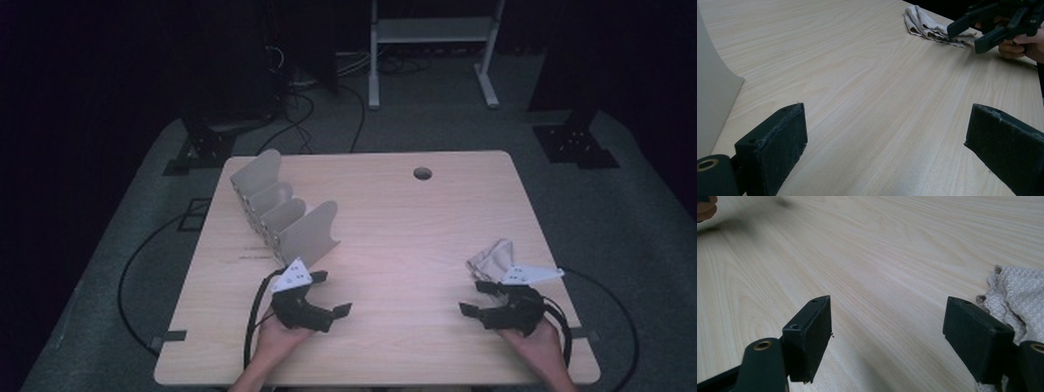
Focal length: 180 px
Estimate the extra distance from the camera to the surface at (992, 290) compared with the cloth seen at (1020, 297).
Estimated 1.0 inches.
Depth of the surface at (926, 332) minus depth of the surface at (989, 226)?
My estimate is -2.0 inches.
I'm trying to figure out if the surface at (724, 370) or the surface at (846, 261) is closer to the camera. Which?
Going with the surface at (724, 370).
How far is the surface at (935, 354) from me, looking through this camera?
I'd estimate 4.5 inches.
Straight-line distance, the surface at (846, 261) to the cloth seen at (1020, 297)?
5.7 inches
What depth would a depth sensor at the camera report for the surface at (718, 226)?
I'd estimate 12.2 inches.
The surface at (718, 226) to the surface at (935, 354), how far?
My estimate is 15.7 inches.
